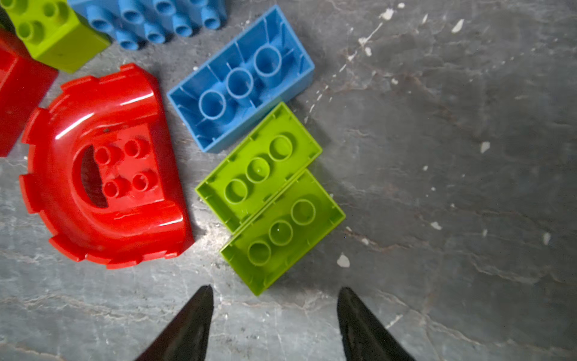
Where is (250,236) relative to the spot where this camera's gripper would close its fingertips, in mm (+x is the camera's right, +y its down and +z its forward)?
(-13, -21, 19)

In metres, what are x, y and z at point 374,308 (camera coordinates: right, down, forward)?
(0.059, 0.072, 0.121)

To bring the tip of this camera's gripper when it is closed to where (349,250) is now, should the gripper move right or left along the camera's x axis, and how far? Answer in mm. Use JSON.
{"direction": "right", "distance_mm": 45}

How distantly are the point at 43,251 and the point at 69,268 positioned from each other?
0.021 meters

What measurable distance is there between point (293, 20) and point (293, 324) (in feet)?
0.550

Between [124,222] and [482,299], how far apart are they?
20.9 centimetres

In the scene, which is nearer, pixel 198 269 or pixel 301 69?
pixel 301 69

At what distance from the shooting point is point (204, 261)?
12.6 centimetres

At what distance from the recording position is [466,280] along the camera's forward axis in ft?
0.381

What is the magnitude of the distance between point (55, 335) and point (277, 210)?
0.573 ft

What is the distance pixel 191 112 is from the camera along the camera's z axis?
10.2 cm

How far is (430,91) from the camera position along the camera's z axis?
4.34 inches

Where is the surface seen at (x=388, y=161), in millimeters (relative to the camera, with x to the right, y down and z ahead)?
(64, -10, 114)

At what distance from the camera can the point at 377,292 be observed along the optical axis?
120 millimetres

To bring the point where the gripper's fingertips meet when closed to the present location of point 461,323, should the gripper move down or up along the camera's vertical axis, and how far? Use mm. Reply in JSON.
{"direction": "down", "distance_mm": 28}

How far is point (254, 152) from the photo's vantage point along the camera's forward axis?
0.363 feet

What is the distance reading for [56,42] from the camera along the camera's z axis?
10.3 cm

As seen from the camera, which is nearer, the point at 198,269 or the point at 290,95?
the point at 290,95

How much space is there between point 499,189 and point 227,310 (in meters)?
0.171

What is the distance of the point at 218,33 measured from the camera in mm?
116

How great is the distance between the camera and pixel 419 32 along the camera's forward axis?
108 mm

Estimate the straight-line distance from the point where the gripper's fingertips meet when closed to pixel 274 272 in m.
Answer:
0.018

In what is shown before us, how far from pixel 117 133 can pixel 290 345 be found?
5.96 inches

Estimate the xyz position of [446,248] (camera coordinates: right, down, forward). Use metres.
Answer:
(0.098, 0.037, 0.116)
